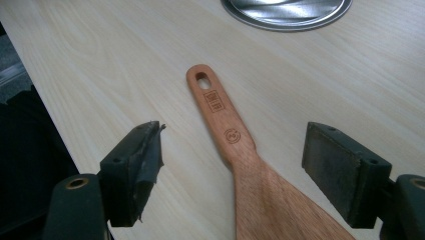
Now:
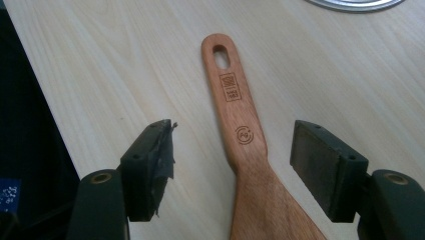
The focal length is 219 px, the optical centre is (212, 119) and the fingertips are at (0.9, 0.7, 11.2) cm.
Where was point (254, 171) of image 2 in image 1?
[246, 164]
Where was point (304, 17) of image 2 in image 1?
[266, 41]
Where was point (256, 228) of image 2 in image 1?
[258, 214]
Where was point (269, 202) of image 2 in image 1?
[265, 188]
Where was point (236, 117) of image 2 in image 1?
[223, 123]
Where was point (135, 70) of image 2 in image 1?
[135, 104]
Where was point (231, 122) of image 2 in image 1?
[219, 128]
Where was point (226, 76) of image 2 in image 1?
[209, 94]
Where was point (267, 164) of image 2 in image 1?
[256, 156]
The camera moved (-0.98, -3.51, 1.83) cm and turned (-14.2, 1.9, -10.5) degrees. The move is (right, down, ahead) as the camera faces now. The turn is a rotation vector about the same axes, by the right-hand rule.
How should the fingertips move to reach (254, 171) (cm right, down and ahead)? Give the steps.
In image 1: (246, 164)
Lens distortion: small
Without the rotation = (246, 164) rotated by (14.2, -1.9, 10.5) degrees = (234, 114)
Shift in y = 114 − 171 = -57 px
Pixels from centre = 114 − 119 = -5 px
Depth = (focal length × move down − pixels from centre × move ahead) / shift = (219 × (-3.51) − (-5) × 1.83) / (-57) = (-768.69 − (-9.15)) / (-57) = -759.54 / (-57) = 13.3 cm
Right of the camera = (x − centre x) × depth / focal length = (254 − 212) × 13.3 / 219 = 2.6 cm
Down from the camera = (y − centre y) × depth / focal length = (171 − 119) × 13.3 / 219 = 3.2 cm
Offset = (right, down, depth) − fingertips = (2.6, 3.2, 13.3) − (0.9, 0.7, 11.2) = (1.7, 2.5, 2.1) cm
Between the fingers? no
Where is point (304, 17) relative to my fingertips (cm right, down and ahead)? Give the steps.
In image 1: (266, 41)
Lens distortion: small
Without the rotation = (266, 41) rotated by (14.2, -1.9, 10.5) degrees = (285, -14)
Shift in y = -14 − 17 = -31 px
Pixels from centre = -14 − 119 = -133 px
Depth = (focal length × move down − pixels from centre × move ahead) / shift = (219 × (-3.51) − (-133) × 1.83) / (-31) = (-768.69 − (-243.39)) / (-31) = -525.3 / (-31) = 16.9 cm
Right of the camera ≈ 7.2 cm
Down from the camera ≈ -8.1 cm
Offset = (right, down, depth) − fingertips = (7.2, -8.1, 16.9) − (0.9, 0.7, 11.2) = (6.3, -8.8, 5.7) cm
Between the fingers? no
